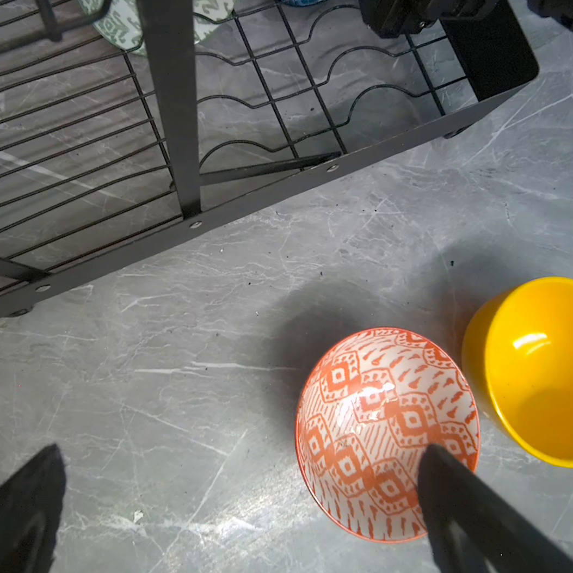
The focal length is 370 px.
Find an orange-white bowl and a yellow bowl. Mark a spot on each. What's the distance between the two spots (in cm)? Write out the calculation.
Orange-white bowl: pixel (373, 418), depth ≈ 26.7 cm
Yellow bowl: pixel (566, 374), depth ≈ 27.1 cm
Gap in the image plane ≈ 14.8 cm
Depth gap = 27.1 - 26.7 = 0.4 cm
Distance = √(gap in the image plane² + depth gap²) = √(14.8² + 0.4²) = 14.8 cm
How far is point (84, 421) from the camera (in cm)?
25.7
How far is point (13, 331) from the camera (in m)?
0.260
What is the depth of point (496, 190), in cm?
31.2
